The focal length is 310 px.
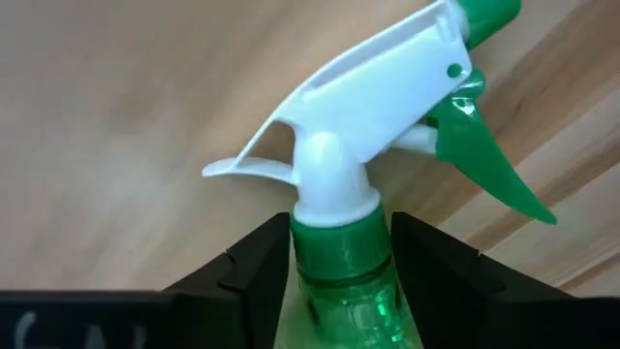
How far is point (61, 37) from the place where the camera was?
7.7 centimetres

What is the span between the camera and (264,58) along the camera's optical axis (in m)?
0.089

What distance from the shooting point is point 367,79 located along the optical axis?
80mm

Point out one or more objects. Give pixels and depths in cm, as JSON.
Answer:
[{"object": "green spray bottle", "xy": [363, 209], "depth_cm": 9.1}]

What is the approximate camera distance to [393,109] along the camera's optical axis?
82 millimetres

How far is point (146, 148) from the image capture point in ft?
0.324

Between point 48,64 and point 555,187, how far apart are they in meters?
0.198

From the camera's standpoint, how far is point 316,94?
0.269ft

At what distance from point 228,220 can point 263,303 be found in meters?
0.057

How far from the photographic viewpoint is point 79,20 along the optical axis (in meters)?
0.075

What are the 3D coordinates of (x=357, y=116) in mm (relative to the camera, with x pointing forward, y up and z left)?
(83, 16, -12)

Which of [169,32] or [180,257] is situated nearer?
[169,32]

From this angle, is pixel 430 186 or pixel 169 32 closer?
pixel 169 32

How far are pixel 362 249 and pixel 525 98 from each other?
0.272 feet

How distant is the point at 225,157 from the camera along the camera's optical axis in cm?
10.6

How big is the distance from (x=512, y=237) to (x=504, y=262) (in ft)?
0.068

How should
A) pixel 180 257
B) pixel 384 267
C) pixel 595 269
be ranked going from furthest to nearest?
pixel 595 269, pixel 180 257, pixel 384 267

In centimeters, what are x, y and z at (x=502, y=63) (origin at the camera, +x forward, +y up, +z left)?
(10.3, 3.8, -6.3)
